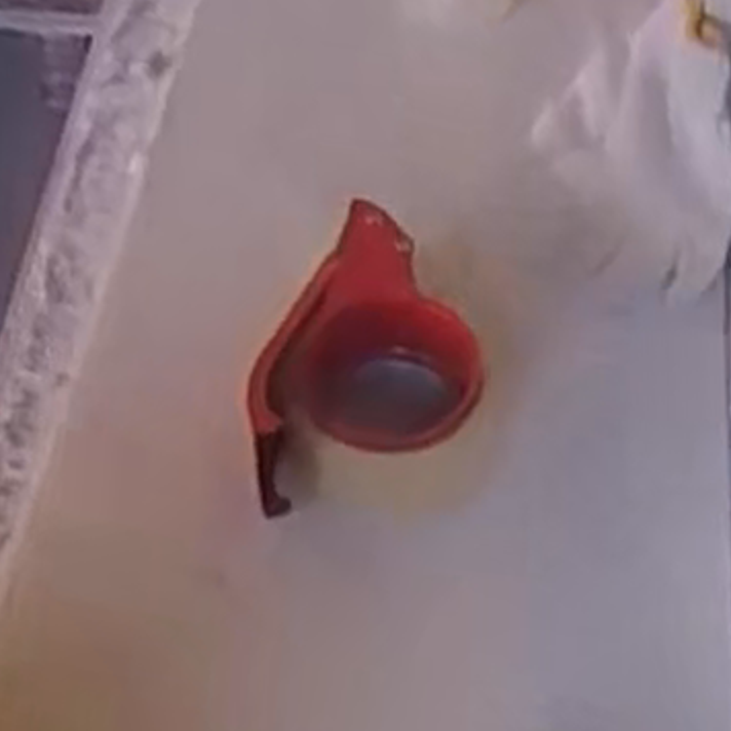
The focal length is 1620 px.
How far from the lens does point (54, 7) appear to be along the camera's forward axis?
2.169 meters

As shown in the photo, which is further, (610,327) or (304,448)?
(610,327)

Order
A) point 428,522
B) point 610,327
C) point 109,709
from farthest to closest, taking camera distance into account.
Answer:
point 610,327
point 428,522
point 109,709

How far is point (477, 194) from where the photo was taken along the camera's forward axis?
34.01 inches

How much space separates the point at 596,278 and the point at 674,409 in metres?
0.095

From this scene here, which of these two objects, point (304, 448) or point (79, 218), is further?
point (79, 218)

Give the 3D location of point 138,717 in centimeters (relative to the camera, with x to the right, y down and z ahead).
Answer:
(-9.1, 14.1, 65.0)

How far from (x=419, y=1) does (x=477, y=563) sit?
1.315ft

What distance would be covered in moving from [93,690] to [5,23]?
1.686 m

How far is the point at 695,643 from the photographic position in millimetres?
651

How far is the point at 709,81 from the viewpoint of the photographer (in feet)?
2.660

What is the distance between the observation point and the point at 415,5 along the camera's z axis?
0.965 meters

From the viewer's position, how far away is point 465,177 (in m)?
0.876

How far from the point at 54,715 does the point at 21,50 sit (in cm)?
170.1

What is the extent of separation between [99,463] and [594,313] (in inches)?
9.90

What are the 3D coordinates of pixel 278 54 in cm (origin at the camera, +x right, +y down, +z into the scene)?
(-5.3, -18.8, 98.2)

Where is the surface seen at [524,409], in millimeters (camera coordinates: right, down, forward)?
(75, 21, 768)

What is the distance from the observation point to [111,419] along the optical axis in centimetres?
77.0

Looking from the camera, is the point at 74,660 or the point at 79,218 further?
the point at 79,218

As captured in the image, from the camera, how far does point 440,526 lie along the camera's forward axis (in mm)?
716

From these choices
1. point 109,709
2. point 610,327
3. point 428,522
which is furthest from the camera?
point 610,327

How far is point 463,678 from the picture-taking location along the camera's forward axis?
0.655m

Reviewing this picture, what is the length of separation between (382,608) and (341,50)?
16.38 inches
